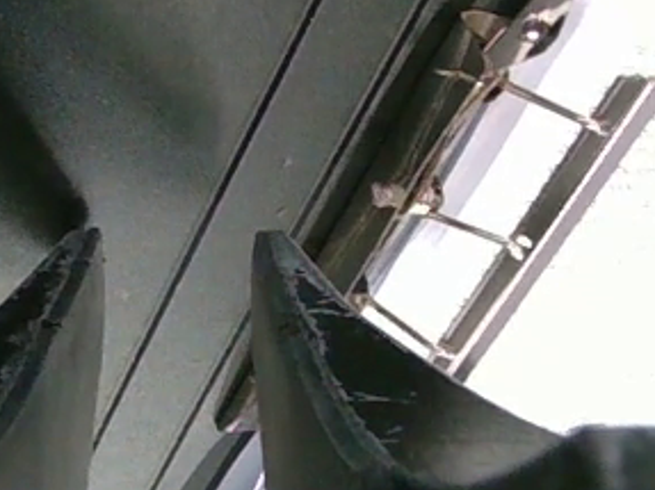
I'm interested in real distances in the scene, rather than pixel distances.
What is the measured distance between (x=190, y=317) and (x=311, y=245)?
0.085ft

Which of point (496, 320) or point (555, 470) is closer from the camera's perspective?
point (555, 470)

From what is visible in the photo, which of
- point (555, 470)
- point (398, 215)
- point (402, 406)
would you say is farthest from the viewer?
point (398, 215)

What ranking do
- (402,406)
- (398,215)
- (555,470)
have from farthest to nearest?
(398,215), (402,406), (555,470)

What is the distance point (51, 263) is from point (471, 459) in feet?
0.23

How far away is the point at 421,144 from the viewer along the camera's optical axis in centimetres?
17.2

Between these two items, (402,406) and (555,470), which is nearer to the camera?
(555,470)

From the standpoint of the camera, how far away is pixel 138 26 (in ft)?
0.42

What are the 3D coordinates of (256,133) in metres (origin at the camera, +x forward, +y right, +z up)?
(0.155, -0.011, 0.018)

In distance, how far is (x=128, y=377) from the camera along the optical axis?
181 millimetres

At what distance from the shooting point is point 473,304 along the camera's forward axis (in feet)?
0.62

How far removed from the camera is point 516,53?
164 millimetres

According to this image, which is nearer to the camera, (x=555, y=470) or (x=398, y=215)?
(x=555, y=470)

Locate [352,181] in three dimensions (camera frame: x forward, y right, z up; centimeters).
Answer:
(17.6, 0.4, 1.2)

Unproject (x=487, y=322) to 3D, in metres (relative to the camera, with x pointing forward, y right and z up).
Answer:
(0.189, 0.028, -0.014)

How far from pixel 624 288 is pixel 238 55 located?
0.478 feet

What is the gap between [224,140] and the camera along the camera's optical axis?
152 millimetres

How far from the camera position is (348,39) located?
0.15 m

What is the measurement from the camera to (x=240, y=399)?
0.659 feet

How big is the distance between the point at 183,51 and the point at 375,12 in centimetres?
3.3

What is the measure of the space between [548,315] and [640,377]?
0.07 metres

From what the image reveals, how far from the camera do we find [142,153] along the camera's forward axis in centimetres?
14.5
